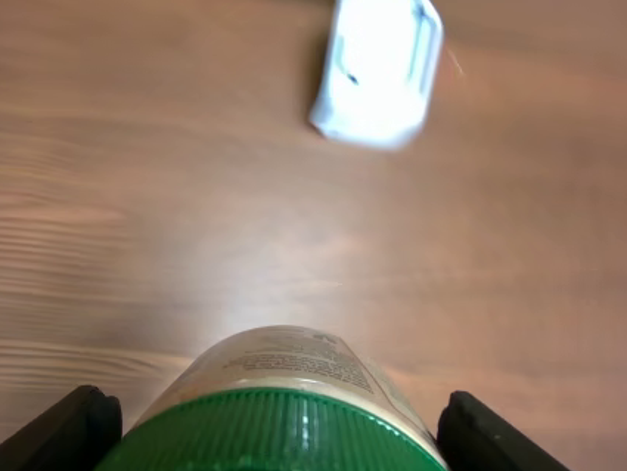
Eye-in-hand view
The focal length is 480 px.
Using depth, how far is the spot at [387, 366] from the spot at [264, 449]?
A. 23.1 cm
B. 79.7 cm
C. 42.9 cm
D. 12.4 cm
C. 42.9 cm
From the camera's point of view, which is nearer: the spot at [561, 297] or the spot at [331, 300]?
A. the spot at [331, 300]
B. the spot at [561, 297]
A. the spot at [331, 300]
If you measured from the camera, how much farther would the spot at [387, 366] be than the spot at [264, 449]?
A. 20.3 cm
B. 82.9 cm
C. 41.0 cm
C. 41.0 cm
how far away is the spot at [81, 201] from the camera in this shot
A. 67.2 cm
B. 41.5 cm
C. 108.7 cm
B. 41.5 cm
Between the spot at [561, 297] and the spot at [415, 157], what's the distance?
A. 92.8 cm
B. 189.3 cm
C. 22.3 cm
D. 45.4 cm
C. 22.3 cm
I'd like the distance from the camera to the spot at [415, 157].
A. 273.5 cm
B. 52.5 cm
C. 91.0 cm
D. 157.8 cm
B. 52.5 cm
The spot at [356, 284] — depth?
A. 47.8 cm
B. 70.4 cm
A. 47.8 cm
